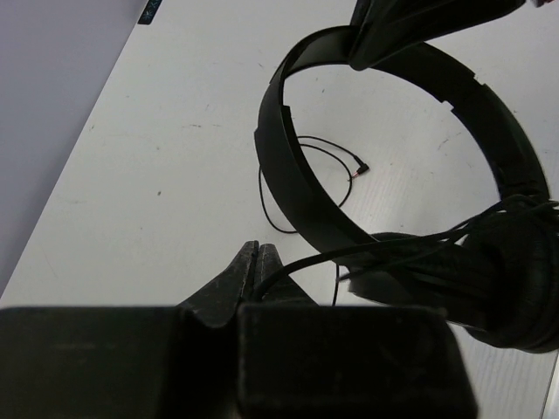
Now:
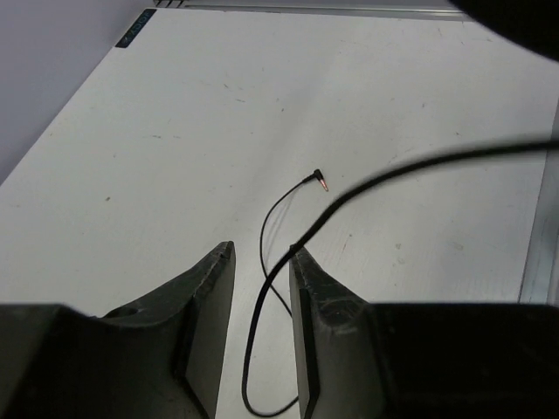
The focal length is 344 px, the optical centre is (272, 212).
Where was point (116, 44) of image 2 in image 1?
[138, 21]
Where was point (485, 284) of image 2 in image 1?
hidden
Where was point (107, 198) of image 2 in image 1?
[159, 193]
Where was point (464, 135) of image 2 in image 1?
[522, 113]
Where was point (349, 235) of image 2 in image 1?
[401, 226]
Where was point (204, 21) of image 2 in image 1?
out of view
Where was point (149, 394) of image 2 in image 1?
on the gripper
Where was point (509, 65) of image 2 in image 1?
out of view
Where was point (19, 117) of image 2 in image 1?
[61, 114]
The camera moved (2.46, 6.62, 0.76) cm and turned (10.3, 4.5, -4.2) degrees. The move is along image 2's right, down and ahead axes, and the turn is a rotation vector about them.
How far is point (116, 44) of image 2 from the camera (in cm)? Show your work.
Same point in image 1: (138, 21)
Lens distortion: small
Without the rotation = (138, 21) rotated by (-10.3, -4.5, 4.2) degrees = (130, 81)
Disparity in y = 81 − 44 = 37 px
Pixels from centre = 81 − 212 = -131 px
Depth = (focal length × move down − pixels from centre × move ahead) / disparity = (344 × 6.62 − (-131) × 0.76) / 37 = (2277.28 − (-99.56)) / 37 = 2376.84 / 37 = 64.2 cm
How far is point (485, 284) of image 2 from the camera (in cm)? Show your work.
Same point in image 1: hidden, so can't triangulate
Depth by eye ≈ 30.4 cm
